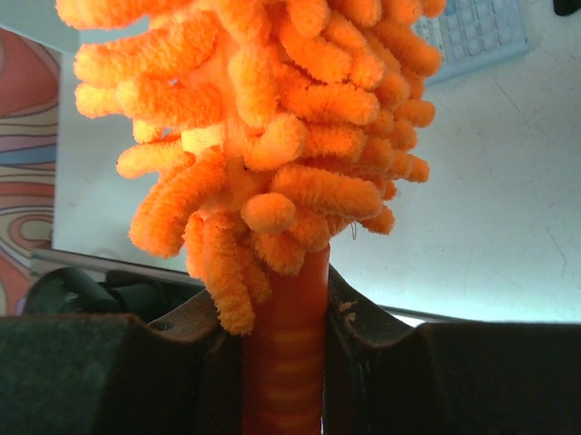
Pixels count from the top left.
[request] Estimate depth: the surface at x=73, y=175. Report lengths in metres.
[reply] 0.55 metres.
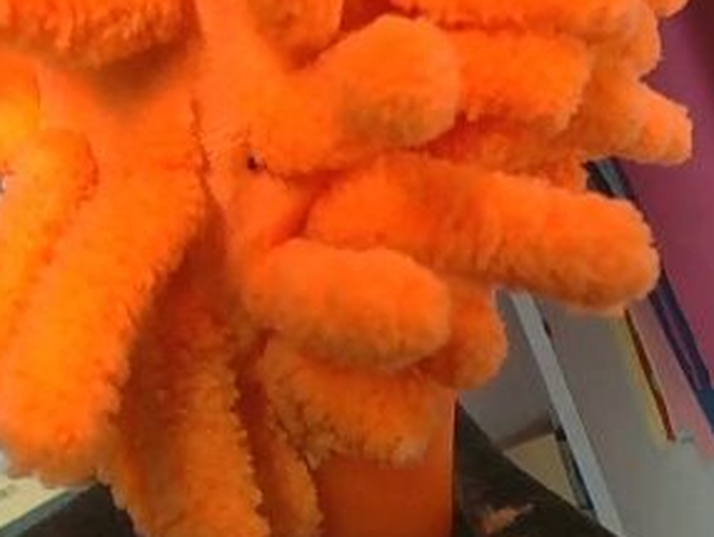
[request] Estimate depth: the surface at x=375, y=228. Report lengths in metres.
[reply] 0.07 metres.
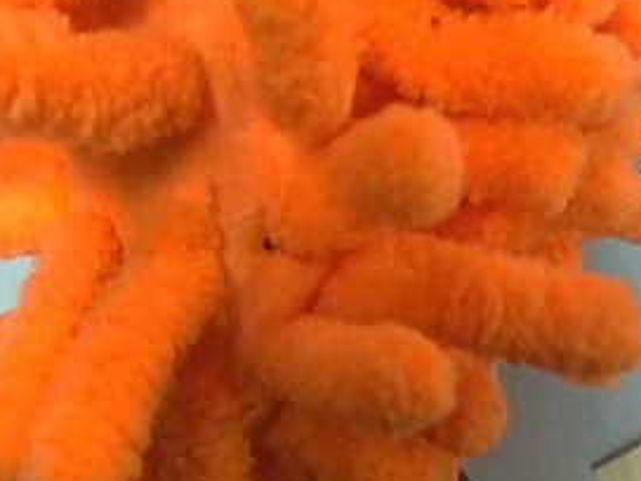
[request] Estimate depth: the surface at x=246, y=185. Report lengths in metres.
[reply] 0.08 metres.
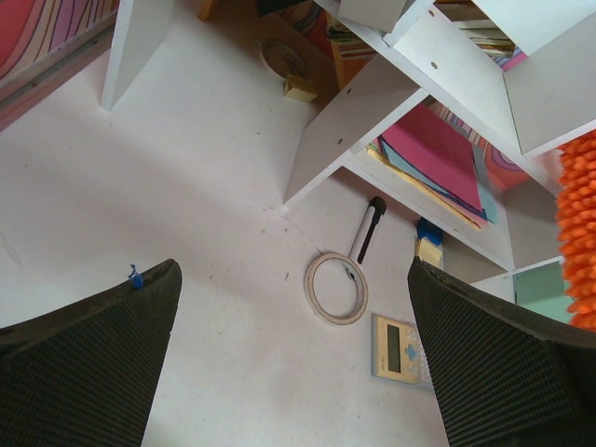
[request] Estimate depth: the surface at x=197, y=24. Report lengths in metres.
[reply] 0.55 metres.
